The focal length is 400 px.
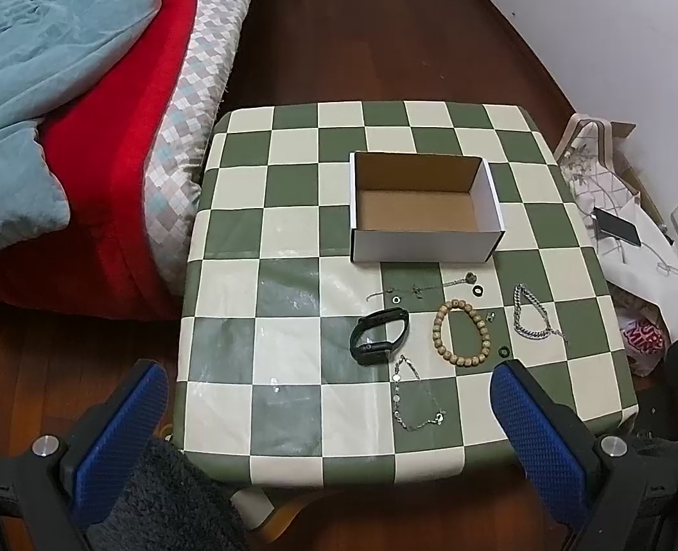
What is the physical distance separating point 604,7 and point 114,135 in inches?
57.65

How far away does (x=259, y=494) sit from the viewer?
429mm

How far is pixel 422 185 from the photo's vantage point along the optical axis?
0.54 meters

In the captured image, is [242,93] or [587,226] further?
[242,93]

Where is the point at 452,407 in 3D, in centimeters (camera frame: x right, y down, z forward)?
(12.7, 14.9, 41.2)

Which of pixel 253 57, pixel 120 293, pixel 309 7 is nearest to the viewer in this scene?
pixel 120 293

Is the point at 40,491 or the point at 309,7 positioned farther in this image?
the point at 309,7

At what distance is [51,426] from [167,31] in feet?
3.37

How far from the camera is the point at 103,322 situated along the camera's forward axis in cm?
90.4

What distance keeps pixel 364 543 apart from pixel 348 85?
1.45 metres

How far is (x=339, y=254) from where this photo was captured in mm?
502

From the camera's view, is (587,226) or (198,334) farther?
(587,226)

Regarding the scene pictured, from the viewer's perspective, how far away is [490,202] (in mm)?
466

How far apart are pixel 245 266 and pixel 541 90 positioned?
1.56 m

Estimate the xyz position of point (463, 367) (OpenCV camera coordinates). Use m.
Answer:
(0.144, 0.107, 0.433)

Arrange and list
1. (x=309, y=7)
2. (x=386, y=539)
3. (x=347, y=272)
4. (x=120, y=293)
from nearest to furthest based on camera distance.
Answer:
(x=347, y=272) < (x=120, y=293) < (x=386, y=539) < (x=309, y=7)

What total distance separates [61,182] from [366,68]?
1.28 meters

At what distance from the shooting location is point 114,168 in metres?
0.51

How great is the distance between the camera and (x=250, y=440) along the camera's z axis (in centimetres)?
39.4

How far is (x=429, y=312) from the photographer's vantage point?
46.5 centimetres

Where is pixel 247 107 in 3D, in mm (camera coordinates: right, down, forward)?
(-330, -604, 1305)

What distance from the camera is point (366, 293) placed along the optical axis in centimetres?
47.6

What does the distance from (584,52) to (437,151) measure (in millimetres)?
1067
